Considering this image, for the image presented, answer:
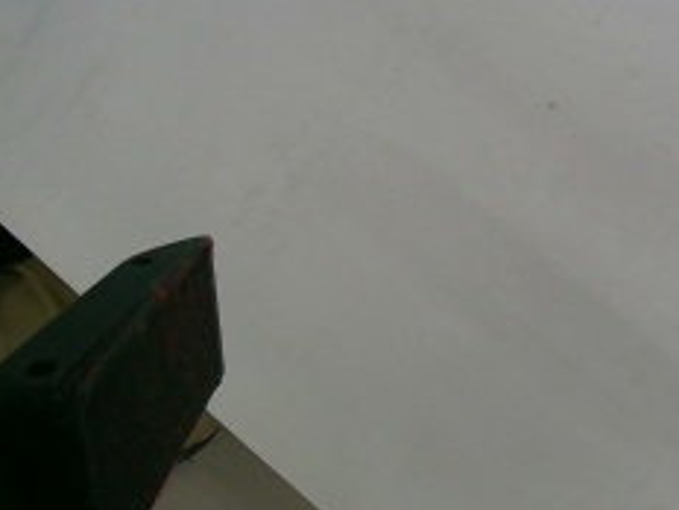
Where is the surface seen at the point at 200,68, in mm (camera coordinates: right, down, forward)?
(-52, -71, 250)

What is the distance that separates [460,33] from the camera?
223 mm

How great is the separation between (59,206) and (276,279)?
9.3 centimetres

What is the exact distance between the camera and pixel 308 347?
23.1 cm

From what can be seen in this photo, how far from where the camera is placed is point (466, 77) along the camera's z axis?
22.2 centimetres

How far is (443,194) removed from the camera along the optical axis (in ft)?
0.726

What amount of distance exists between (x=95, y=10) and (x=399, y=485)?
21.7 centimetres

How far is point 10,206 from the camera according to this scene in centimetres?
26.8

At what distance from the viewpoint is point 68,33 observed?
0.875ft

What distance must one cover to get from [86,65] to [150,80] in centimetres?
2.9

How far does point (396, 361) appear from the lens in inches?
8.74

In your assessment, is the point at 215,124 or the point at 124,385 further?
the point at 215,124

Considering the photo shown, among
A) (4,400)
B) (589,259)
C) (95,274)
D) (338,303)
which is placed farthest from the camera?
(95,274)

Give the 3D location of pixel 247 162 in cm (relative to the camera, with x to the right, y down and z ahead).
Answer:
(-3.3, -3.4, 24.2)

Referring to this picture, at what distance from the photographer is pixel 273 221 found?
0.238 metres

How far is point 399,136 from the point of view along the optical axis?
227 mm

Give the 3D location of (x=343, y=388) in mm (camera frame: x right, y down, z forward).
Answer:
(2, 47, 226)

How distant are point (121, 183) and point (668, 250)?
202 mm

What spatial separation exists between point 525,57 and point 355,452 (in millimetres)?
151

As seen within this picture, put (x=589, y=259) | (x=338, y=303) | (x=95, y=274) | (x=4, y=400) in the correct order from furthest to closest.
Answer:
(x=95, y=274), (x=338, y=303), (x=589, y=259), (x=4, y=400)

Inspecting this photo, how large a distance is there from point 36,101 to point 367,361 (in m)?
0.169

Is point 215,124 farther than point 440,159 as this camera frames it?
Yes
